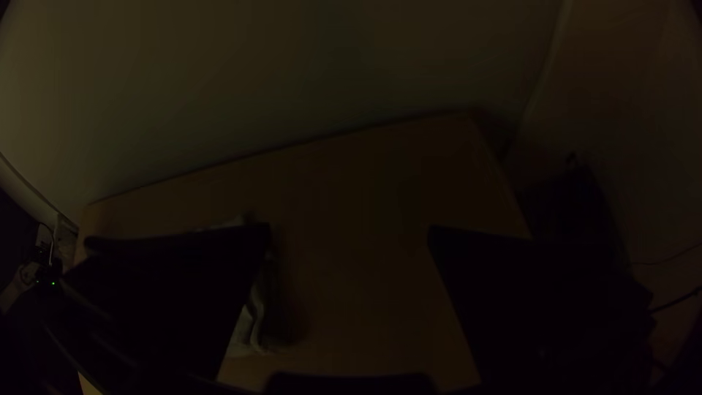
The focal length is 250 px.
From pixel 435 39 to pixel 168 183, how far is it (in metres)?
0.64

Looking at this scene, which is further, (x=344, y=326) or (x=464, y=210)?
(x=464, y=210)

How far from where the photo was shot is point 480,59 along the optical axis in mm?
428

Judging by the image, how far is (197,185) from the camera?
0.46m

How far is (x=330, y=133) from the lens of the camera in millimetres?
525

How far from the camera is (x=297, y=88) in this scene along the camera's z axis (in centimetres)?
42.2

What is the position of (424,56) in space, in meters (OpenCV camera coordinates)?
(0.135, -0.199, 0.409)

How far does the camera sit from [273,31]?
326mm

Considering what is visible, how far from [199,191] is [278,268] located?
249mm

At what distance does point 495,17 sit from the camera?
0.35 metres

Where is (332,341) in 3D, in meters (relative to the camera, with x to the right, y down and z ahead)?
(-0.024, 0.239, 0.282)

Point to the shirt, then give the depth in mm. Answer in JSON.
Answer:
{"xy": [245, 333], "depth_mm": 294}

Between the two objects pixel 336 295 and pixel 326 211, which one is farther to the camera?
pixel 326 211

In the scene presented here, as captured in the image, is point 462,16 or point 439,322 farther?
point 462,16

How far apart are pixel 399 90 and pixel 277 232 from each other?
34.2cm

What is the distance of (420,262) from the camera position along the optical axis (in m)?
0.33

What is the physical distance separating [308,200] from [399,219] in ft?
0.49

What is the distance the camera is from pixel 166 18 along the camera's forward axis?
0.821 ft
